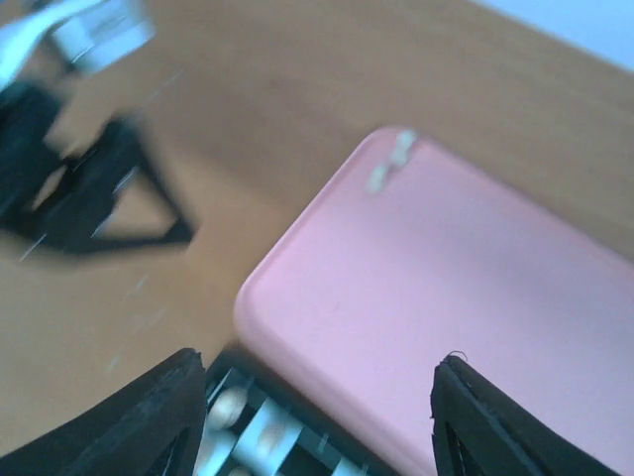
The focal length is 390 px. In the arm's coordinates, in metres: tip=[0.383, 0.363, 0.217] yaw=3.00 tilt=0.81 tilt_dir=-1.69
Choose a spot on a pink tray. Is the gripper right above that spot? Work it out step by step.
Pink tray: at (466, 298)
Spot straight below the gripper: (327, 381)
Gap right in the picture ≈ 0.107 m
Gap up in the picture ≈ 0.062 m
Picture right, in the arm's axes = (cos(yaw), sin(yaw)) = (cos(3.00), sin(3.00)) = (-0.990, 0.141)
Picture up, in the arm's axes = (-sin(yaw), cos(yaw)) = (-0.141, -0.990)
Move = gap right · picture right + gap up · picture up = 0.107 · (-0.990, 0.141) + 0.062 · (-0.141, -0.990) = (-0.115, -0.046) m
Goal = tip + move = (0.383, 0.363) + (-0.115, -0.046) = (0.268, 0.317) m
Distance to move = √((-0.115)² + (-0.046)²) = 0.124 m
Lined up (within 0.02 m)? 0.124 ≥ 0.02, so no
